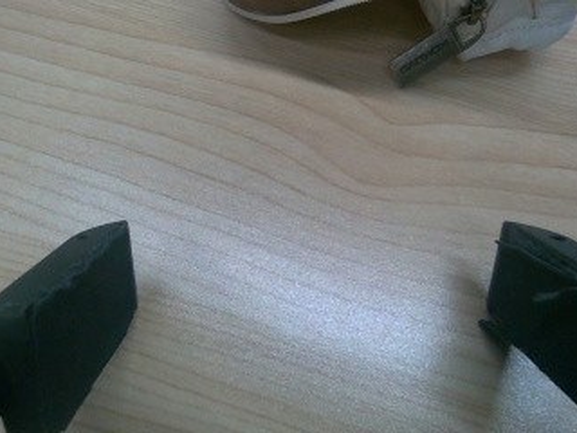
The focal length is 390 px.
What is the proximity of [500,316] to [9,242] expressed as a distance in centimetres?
12.8

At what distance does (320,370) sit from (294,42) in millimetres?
111

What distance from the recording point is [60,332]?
2.41 inches

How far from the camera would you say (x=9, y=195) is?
4.41 inches

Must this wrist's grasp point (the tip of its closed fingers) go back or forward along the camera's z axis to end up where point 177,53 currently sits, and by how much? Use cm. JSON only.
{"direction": "forward", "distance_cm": 2.7}

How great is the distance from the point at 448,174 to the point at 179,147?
0.082 metres

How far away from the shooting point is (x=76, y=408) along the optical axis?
0.217 feet

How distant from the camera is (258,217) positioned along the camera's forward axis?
4.37 inches

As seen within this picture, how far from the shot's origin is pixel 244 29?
145 millimetres

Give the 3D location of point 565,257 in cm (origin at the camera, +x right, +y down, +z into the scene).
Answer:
(4.9, 0.7, 7.0)

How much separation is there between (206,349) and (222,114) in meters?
0.073

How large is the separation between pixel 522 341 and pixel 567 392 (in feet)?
0.036

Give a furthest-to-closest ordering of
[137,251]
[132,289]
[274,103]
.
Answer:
1. [274,103]
2. [137,251]
3. [132,289]

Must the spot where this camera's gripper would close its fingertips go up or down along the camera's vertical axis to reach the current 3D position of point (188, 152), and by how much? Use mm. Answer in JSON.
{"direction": "up", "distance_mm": 26}

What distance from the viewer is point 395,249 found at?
0.353 ft

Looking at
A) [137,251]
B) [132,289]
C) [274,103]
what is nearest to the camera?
[132,289]

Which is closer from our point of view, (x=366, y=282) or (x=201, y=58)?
(x=366, y=282)

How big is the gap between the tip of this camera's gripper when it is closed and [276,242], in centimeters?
1.0

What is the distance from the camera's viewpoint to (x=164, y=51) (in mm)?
139

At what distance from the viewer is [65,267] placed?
6.6 cm

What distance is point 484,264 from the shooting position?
0.106 metres

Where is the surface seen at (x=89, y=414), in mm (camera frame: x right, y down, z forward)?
(-46, 46, 89)

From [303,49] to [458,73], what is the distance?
0.179ft

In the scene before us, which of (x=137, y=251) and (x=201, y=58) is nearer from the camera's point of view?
(x=137, y=251)

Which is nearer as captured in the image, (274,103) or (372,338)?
(372,338)

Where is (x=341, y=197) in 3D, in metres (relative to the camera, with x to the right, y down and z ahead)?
(0.015, -0.005, 0.114)

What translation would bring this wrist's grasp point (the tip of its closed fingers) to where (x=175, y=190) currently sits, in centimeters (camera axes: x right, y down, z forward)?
(-3.9, -1.4, 0.2)
